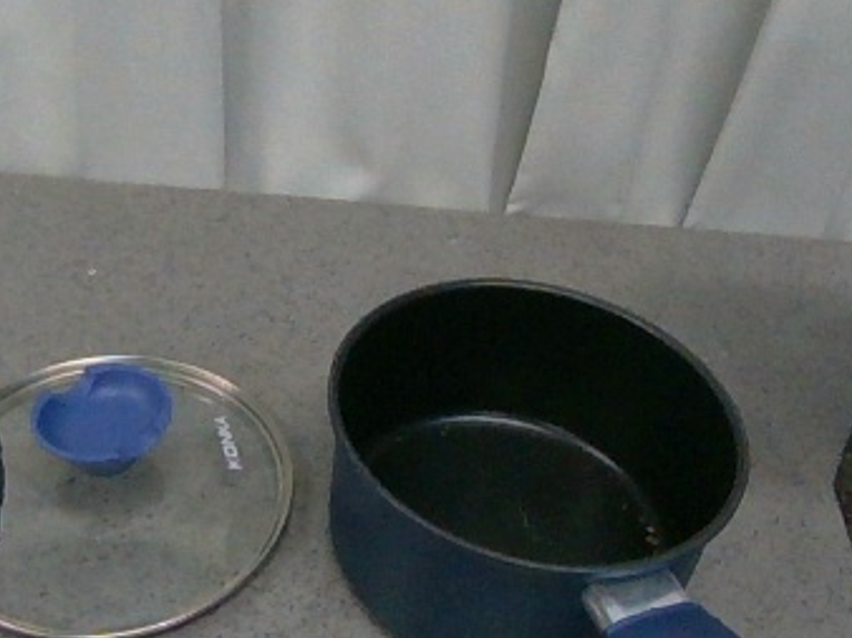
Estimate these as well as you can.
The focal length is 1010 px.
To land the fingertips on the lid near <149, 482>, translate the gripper ninety millimetres to the left, two hundred sixty-six millimetres down and two hundred eighty-four millimetres forward.
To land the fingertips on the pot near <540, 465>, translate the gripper one hundred one millimetres to the right, two hundred seventy-two millimetres down and three hundred three millimetres forward.
